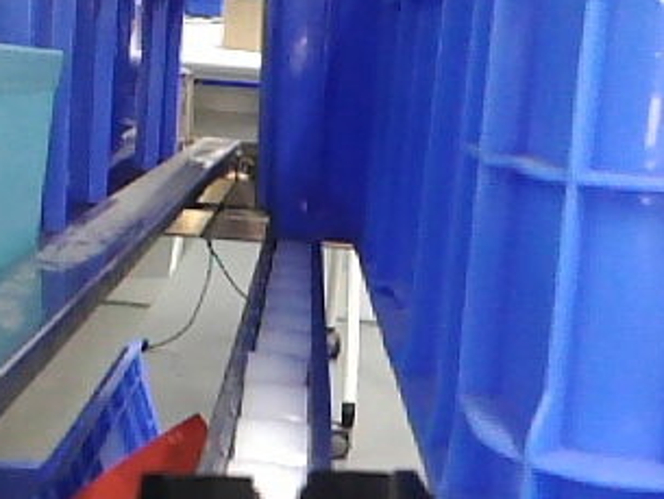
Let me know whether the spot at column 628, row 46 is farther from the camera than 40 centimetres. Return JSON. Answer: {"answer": false}
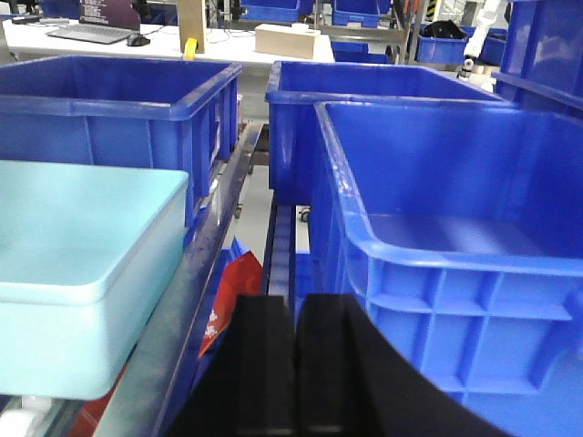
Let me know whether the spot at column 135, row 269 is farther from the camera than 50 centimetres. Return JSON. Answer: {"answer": false}
